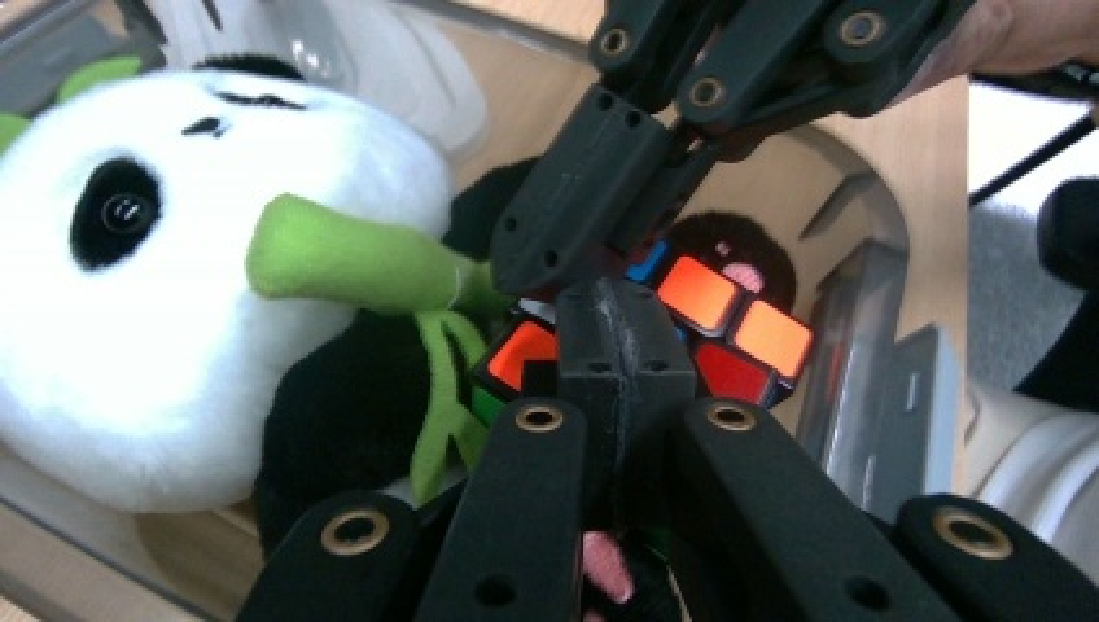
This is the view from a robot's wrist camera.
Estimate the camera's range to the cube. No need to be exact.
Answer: 11 cm
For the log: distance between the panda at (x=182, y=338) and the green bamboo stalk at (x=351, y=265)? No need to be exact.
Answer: 5 cm
